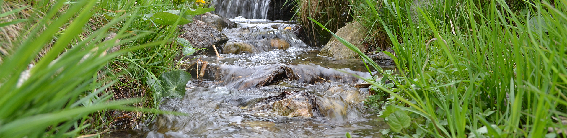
lens-to-gray boulder at (202, 35) distance = 1.57 m.
farther from lens, the tan rock at (350, 37) or the broad green leaf at (168, 19) = The tan rock.
sensor-to-spot at (140, 24) distance = 0.66 m.
viewer distance to the spot at (145, 76) = 0.66 m.
Euclidean distance the gray boulder at (202, 35) to the tan rock at (350, 37) = 0.63 m.
